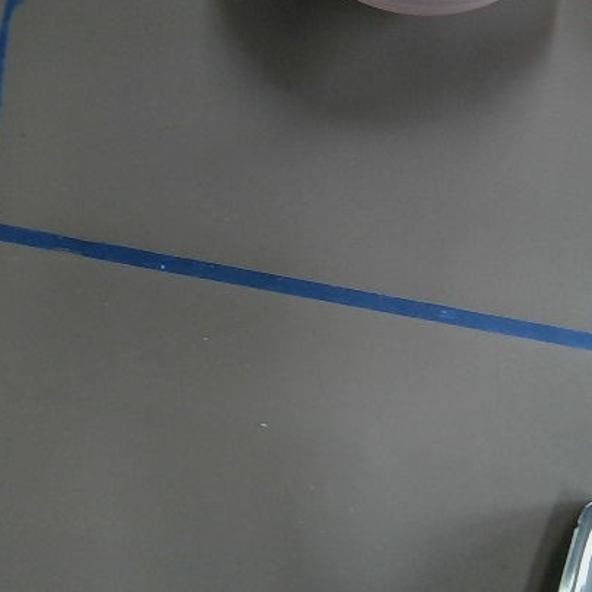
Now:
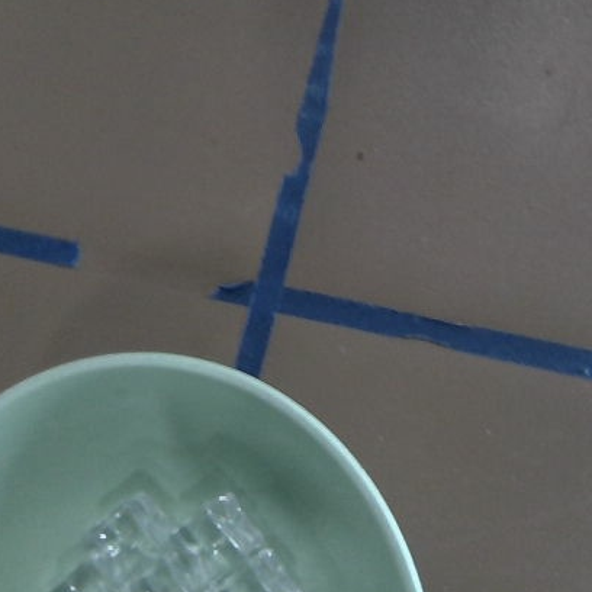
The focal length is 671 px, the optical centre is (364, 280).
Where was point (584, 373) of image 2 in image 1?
[161, 268]
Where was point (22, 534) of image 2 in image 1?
out of view
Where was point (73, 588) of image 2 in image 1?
out of view
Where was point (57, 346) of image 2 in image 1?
out of view
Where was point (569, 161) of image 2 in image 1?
[155, 138]
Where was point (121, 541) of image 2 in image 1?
out of view
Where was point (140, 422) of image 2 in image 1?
out of view
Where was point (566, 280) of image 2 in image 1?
[152, 212]
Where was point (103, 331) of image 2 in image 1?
out of view
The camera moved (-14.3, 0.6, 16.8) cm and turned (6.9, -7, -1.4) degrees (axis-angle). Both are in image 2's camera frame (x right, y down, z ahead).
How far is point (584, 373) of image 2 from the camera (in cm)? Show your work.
Match in image 1: (161, 268)
Lens distortion: small
With the camera's turn undone = (161, 268) rotated by (-6.9, 7, 1.4) degrees = (246, 344)
Parallax in x = 246 - 584 = -338 px
Pixels from centre = 246 - 364 = -118 px
Depth = (focal length * move right - pixels from centre * move ahead) / parallax = (671 * (-14.3) - (-118) * 16.8) / (-338) = (-9595.3 - (-1982.4)) / (-338) = -7612.9 / (-338) = 22.5 cm
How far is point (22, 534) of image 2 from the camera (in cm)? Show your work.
Match in image 1: out of view, so can't triangulate
Estimated depth ~ 18.5 cm
